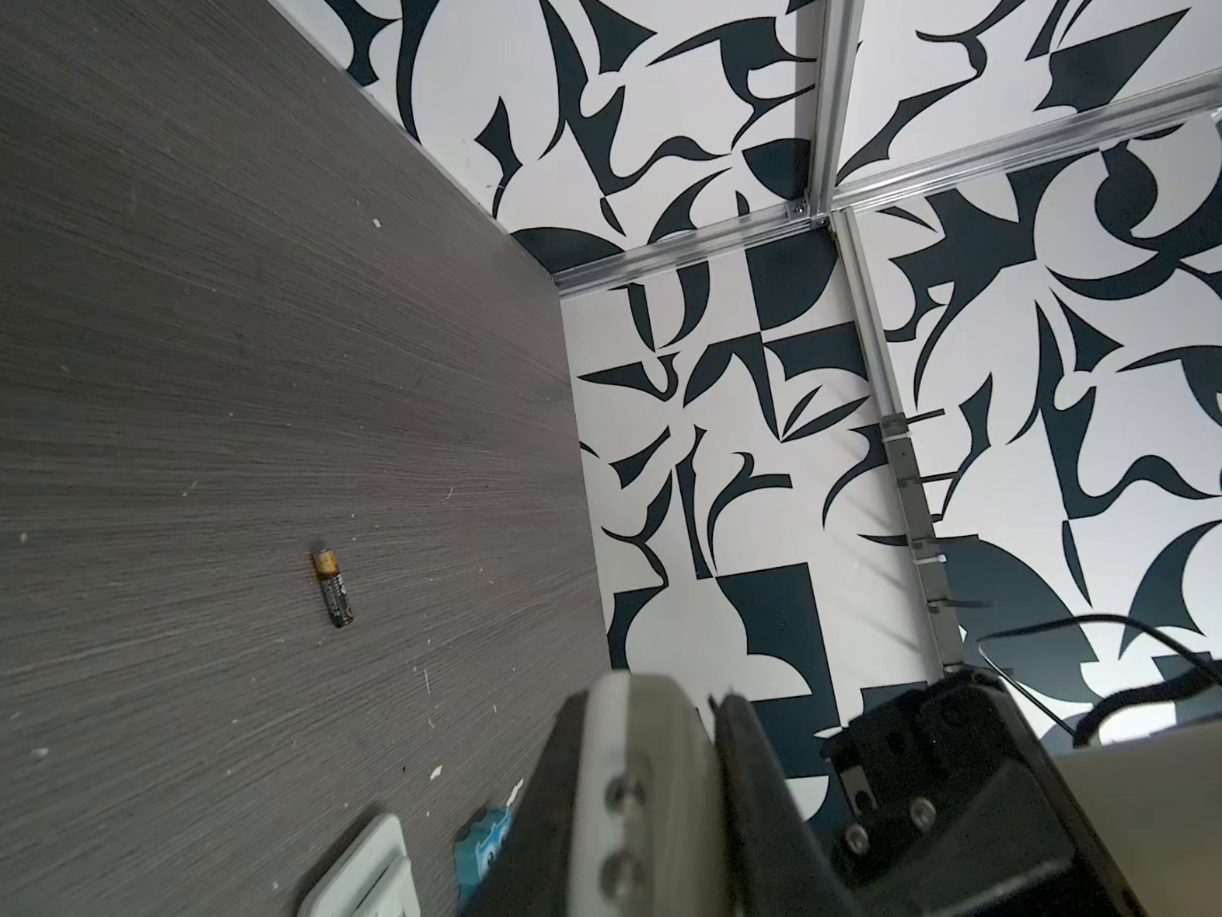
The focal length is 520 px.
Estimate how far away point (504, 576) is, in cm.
50.2
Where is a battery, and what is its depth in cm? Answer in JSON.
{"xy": [329, 575], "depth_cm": 30.3}
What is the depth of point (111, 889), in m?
0.194
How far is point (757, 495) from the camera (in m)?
0.770
